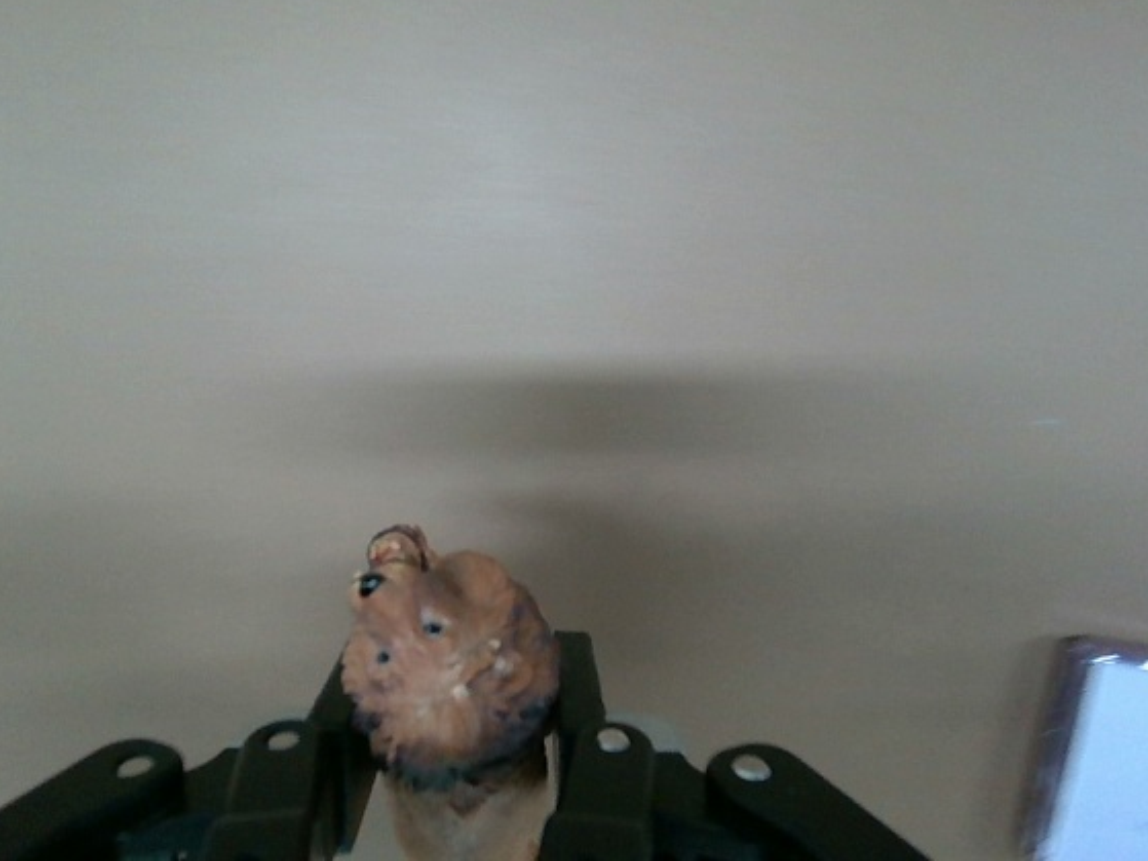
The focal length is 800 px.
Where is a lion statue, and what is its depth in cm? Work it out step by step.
Location: (446, 668)
Endpoints: (346, 693), (557, 693)
Apparent span = 557 - 346 = 211 px
True span ≈ 3.3 cm
Distance from the camera = focal length × true span / apparent span = 800 × 3.3 / 211 = 12.5 cm
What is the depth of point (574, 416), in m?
0.279
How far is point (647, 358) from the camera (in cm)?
27.6
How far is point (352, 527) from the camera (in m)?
0.287
